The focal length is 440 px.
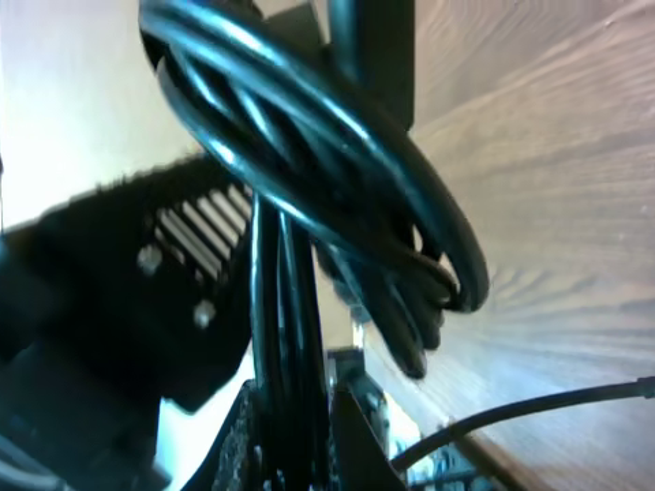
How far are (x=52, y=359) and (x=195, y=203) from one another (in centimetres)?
5.3

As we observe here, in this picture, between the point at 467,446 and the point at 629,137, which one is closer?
the point at 629,137

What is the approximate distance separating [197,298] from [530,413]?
14.50 inches

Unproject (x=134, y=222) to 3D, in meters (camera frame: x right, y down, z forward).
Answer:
(-0.049, -0.006, 0.110)

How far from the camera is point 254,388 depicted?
83mm

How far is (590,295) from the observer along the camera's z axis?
311 millimetres

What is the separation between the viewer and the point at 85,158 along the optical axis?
0.84m

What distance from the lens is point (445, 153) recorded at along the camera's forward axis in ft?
1.64

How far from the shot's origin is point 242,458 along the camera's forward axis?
6.2 centimetres

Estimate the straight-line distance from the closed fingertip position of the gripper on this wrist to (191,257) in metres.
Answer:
0.05

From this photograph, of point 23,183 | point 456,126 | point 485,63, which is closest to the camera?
point 485,63

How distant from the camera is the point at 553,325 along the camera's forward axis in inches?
13.85

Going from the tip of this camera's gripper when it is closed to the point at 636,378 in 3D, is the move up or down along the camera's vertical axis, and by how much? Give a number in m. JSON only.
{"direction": "down", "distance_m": 0.049}

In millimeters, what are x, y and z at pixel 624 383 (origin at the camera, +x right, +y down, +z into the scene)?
(191, 89, 290)

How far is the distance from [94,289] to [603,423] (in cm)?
34.0

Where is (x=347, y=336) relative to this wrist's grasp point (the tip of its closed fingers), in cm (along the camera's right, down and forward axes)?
(4.4, 15.8, 85.0)

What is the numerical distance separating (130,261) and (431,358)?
0.53 meters

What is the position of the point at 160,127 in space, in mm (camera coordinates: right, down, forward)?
(-334, -236, 871)

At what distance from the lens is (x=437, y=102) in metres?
0.51

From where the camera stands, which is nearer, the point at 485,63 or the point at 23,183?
the point at 485,63

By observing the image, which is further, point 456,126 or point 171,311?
point 456,126

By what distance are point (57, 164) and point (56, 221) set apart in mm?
879

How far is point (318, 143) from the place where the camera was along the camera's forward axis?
0.08 m

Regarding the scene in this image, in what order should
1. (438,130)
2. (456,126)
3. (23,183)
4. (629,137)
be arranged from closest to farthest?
(629,137) → (456,126) → (438,130) → (23,183)

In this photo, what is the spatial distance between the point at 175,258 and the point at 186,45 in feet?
0.19

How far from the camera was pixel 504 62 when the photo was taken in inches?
14.93

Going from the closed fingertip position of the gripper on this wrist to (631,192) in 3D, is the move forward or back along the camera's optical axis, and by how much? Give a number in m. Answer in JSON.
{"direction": "forward", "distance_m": 0.177}
